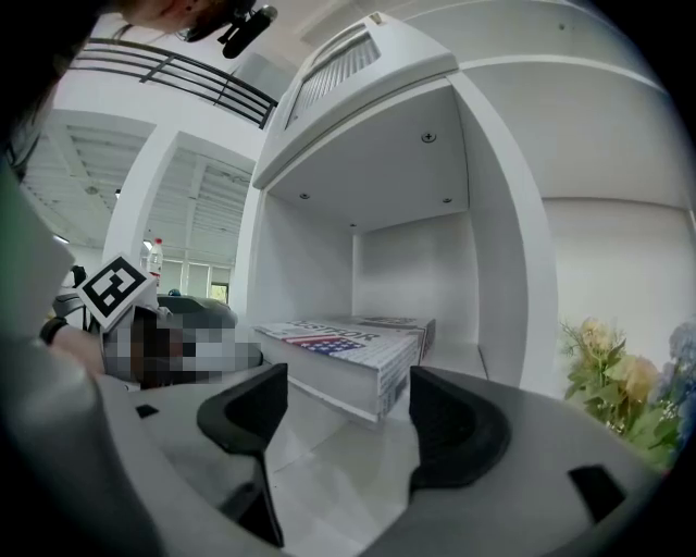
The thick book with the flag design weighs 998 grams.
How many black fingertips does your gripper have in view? Two fingertips
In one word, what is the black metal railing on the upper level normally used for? Safety
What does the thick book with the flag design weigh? The thick book with the flag design weighs 998 grams.
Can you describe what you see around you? A white shelf compartment is in front of my gripper, with a thick book showing a stars-and-stripes design lying inside it. There are flowers on the right, and on the left a person's arm, a black-and-white square marker and a bright white room with an upper-level railing.
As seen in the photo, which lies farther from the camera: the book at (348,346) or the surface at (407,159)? surface at (407,159)
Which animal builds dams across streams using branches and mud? The beaver
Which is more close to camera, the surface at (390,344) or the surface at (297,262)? surface at (390,344)
